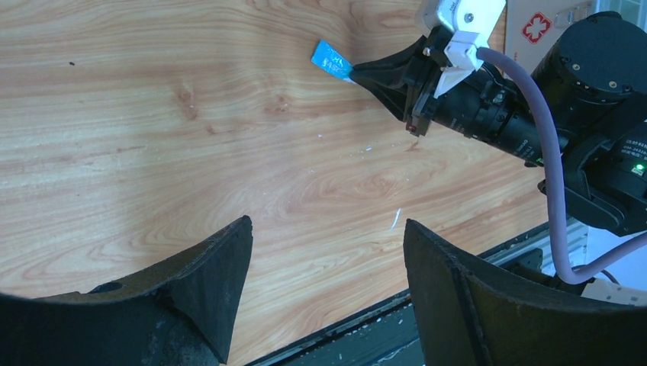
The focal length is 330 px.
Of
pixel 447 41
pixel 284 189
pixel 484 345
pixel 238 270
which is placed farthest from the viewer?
pixel 284 189

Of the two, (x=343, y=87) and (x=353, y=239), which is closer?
(x=343, y=87)

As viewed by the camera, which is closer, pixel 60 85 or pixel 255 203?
pixel 60 85

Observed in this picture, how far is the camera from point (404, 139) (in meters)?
0.432

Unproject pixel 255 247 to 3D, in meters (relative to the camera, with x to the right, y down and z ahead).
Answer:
(-0.078, 0.065, 0.350)

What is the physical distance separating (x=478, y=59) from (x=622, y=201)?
0.509 ft

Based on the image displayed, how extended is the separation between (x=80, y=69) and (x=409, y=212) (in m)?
0.387

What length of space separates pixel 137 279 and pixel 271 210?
273mm

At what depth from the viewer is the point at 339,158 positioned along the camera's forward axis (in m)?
0.386

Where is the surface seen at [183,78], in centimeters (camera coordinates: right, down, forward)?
(-12.9, -9.6, 29.0)

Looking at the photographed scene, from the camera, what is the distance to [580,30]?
20.3 centimetres

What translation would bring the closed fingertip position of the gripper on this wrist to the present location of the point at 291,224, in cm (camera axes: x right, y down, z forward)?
(-4.0, 2.5, 21.8)

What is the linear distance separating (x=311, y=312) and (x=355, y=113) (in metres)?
0.245

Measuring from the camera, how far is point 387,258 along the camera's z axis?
1.476 ft

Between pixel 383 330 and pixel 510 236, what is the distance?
305 millimetres

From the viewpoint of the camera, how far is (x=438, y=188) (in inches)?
18.87

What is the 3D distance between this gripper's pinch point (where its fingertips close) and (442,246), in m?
0.057

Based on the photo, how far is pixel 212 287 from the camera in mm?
98

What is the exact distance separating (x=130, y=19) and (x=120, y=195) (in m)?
0.145

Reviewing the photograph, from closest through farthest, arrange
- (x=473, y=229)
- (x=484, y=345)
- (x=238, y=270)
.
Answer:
(x=484, y=345)
(x=238, y=270)
(x=473, y=229)

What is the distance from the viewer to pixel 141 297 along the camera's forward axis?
6.3cm

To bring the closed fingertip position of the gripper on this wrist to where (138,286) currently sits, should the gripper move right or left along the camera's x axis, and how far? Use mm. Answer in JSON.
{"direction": "left", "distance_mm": 41}

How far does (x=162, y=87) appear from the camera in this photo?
28.3 cm

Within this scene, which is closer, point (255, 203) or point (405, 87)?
point (405, 87)

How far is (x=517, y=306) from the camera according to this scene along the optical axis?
0.199ft

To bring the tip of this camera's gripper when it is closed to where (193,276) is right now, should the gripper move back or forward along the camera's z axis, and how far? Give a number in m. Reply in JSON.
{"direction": "back", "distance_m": 0.065}

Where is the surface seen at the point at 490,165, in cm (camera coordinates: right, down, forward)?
(26.3, -3.4, 53.5)
